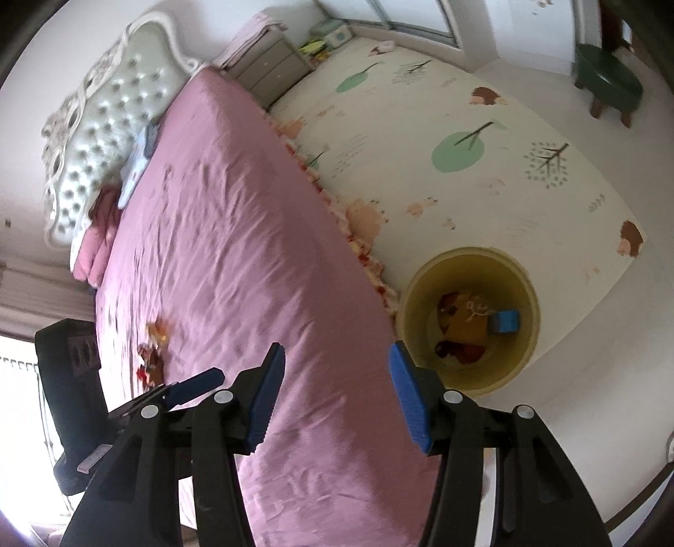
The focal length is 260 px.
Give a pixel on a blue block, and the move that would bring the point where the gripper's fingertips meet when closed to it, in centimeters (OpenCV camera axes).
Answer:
[504,322], offset (35.7, 4.9, 33.3)

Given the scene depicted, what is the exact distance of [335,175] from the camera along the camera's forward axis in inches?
38.57

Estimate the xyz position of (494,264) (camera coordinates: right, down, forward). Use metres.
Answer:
(0.315, -0.035, 0.445)

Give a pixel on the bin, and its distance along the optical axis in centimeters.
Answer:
(527, 337), 38.7 centimeters

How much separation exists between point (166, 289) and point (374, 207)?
700 mm

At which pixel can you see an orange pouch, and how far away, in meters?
[466, 322], 0.599 meters

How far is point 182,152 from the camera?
696 mm

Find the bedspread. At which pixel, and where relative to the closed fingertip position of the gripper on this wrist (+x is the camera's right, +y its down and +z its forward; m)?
(236,236), offset (-0.169, -0.115, 0.282)

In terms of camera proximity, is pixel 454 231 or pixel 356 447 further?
pixel 454 231

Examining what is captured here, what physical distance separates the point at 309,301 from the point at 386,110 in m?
0.997

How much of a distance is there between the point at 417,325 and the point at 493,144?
67.5 centimetres

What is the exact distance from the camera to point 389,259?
813 millimetres

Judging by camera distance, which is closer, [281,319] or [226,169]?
[281,319]

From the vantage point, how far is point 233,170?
0.477m

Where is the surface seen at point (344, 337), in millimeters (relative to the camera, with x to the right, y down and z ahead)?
(11, 67, 310)

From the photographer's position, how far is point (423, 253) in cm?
75.9

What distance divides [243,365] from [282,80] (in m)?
1.663

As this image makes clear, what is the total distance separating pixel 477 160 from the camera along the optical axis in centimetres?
70.1

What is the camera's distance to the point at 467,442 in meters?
0.056

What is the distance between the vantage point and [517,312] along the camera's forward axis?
45.3 centimetres

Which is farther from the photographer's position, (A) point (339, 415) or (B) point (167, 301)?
(B) point (167, 301)
